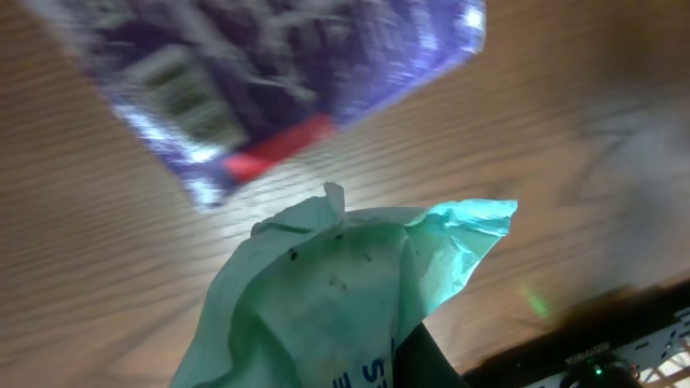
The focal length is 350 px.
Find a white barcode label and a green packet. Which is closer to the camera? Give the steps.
White barcode label: pixel (180, 92), depth ≈ 15.2 cm
Green packet: pixel (336, 278), depth ≈ 7.1 cm
Comparison: 7.1 < 15.2
Closer: green packet
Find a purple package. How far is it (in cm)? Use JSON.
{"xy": [235, 79], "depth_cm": 15.5}
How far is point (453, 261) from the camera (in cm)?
8.3
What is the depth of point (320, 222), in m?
0.082
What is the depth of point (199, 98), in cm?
15.5
